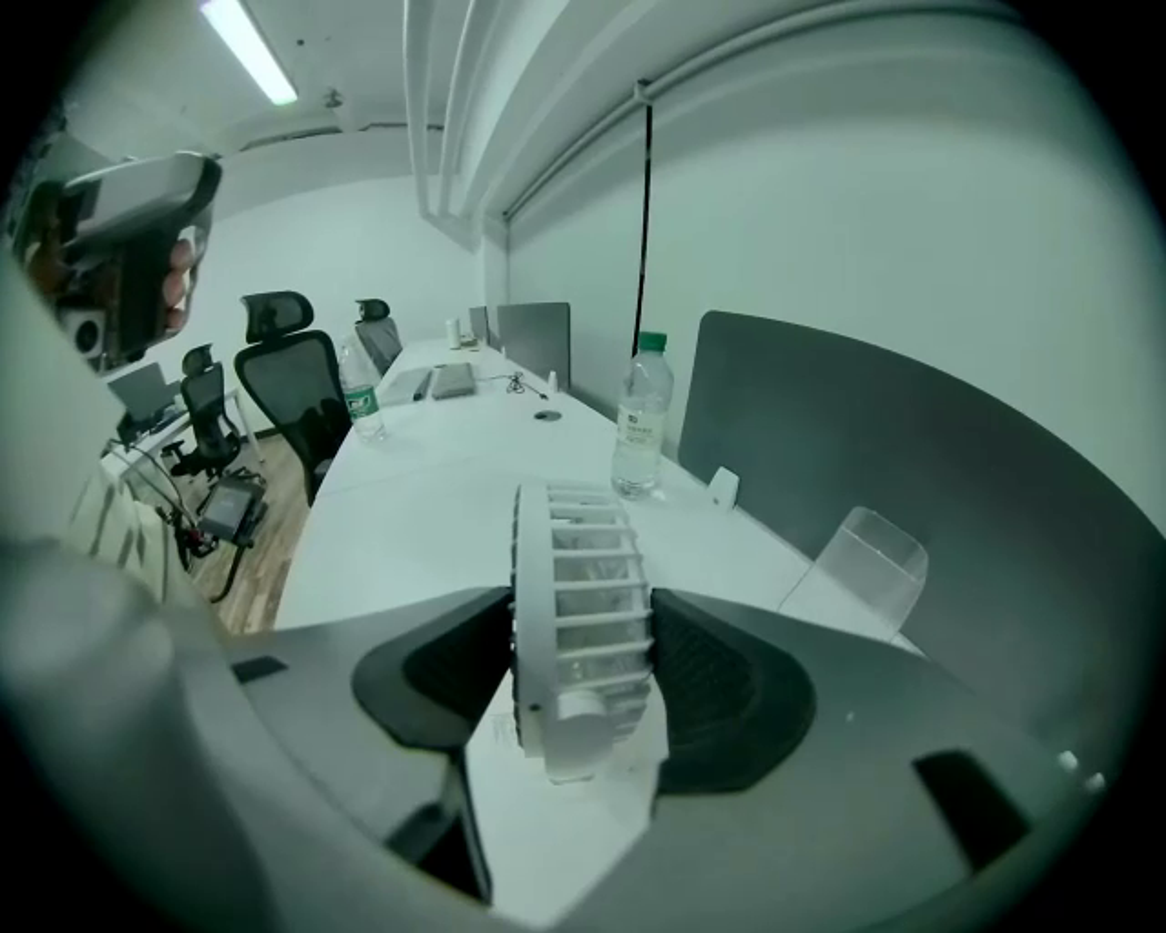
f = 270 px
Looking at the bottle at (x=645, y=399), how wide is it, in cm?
About 5.5 cm, judging by the image.
